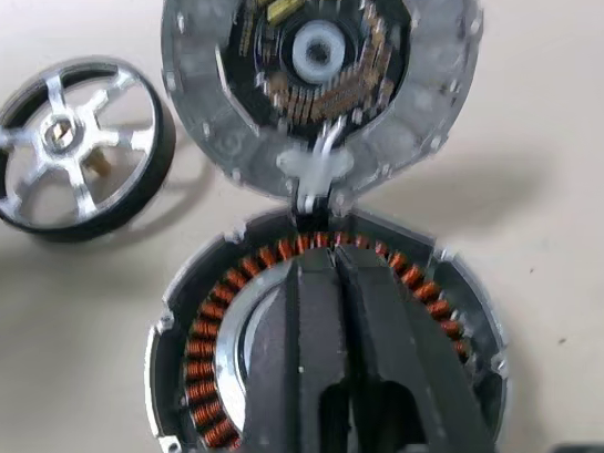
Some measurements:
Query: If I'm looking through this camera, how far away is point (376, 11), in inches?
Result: ~4.9 in
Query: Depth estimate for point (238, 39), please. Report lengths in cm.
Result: ~12.7 cm
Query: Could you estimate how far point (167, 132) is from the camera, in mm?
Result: ~192 mm
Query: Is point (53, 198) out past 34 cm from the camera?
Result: Nope
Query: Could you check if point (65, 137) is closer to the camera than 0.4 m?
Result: Yep
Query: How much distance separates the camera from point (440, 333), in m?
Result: ~0.071 m
